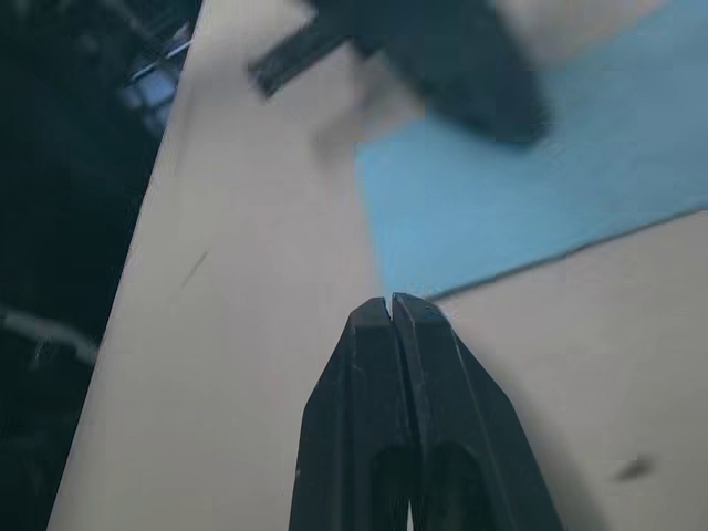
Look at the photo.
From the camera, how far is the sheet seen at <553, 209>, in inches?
Approximately 4.2 inches.

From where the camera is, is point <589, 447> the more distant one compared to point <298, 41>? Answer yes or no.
No.

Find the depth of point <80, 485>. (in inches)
Approximately 5.6 inches.

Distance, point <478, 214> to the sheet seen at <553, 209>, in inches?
Approximately 0.7 inches.

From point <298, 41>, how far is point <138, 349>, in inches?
Approximately 5.1 inches.

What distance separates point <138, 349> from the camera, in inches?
Approximately 6.6 inches.

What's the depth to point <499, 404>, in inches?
Approximately 2.6 inches.

